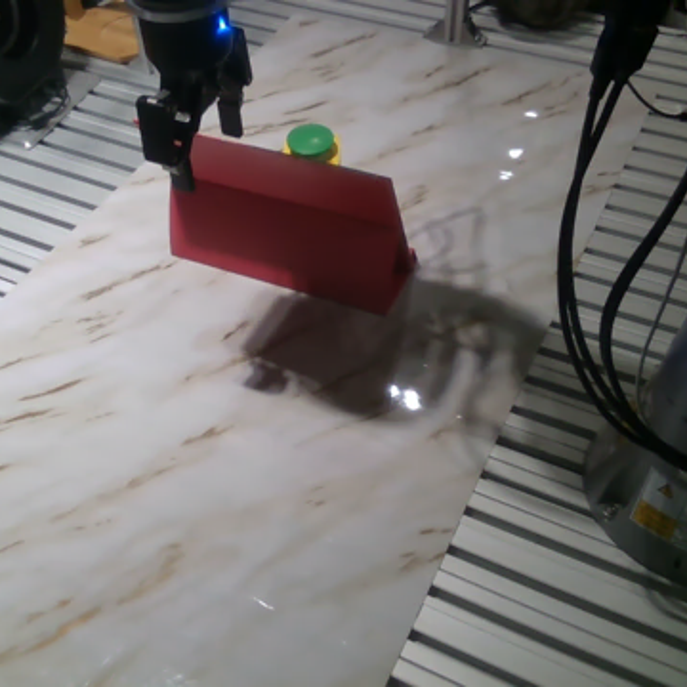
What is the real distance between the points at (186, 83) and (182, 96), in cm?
1.2
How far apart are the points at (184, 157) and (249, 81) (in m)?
0.12
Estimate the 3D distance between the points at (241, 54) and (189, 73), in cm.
8.5
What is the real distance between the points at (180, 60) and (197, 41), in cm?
2.2
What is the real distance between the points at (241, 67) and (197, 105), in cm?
8.7
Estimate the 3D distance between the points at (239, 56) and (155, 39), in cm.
11.5
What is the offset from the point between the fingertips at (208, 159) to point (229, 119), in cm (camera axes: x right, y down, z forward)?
1.9, -4.2, 1.2
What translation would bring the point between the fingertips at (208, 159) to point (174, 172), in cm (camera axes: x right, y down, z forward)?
-2.5, 2.3, -5.0
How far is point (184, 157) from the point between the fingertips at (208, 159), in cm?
6.8
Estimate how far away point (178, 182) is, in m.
0.80
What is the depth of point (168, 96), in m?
0.74
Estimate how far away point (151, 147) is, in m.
0.76
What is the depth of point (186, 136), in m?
0.77
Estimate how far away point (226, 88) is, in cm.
80.1
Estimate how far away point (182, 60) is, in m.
0.73
